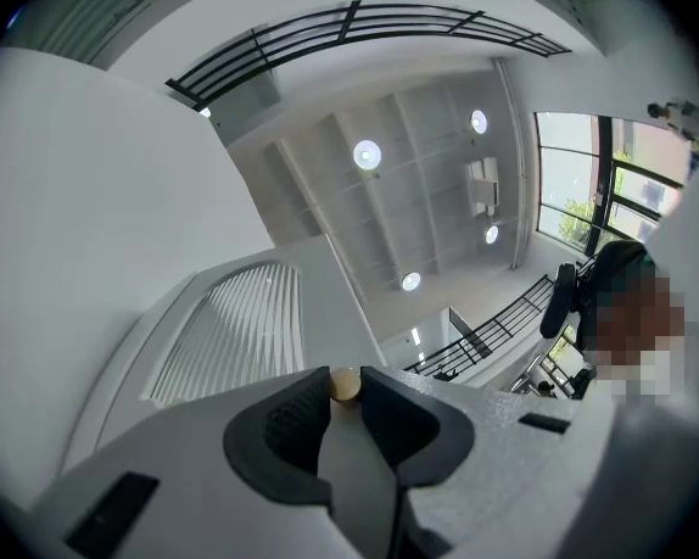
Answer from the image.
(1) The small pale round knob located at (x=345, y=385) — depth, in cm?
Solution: 10.1 cm from the camera.
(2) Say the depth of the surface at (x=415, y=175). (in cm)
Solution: 412.8 cm.
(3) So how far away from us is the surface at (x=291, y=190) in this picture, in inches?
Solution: Depth: 156.0 in.
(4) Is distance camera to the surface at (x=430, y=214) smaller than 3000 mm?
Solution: nope
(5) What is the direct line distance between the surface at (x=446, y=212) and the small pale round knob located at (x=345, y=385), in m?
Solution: roughly 5.718 m
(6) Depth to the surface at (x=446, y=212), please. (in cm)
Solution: It's 471.8 cm away.
